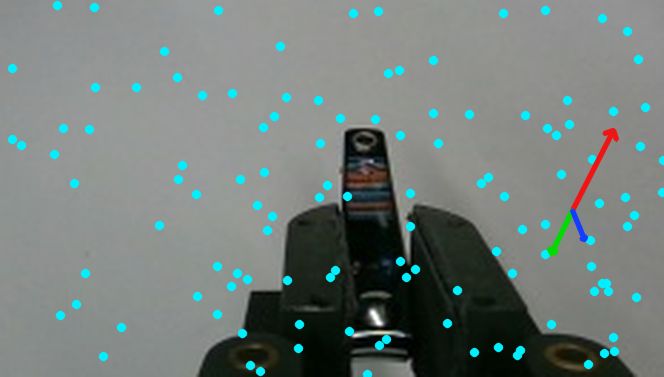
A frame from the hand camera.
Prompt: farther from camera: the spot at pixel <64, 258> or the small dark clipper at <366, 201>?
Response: The spot at pixel <64, 258>.

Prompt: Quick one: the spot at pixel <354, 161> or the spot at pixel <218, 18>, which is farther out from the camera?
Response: The spot at pixel <218, 18>.

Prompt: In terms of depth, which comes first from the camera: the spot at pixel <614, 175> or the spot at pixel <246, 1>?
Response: The spot at pixel <614, 175>.

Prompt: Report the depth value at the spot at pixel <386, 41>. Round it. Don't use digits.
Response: Nineteen centimetres.

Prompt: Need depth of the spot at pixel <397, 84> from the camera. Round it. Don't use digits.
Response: Eighteen centimetres.

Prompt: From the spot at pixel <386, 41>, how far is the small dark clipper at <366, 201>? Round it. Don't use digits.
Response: Eight centimetres.

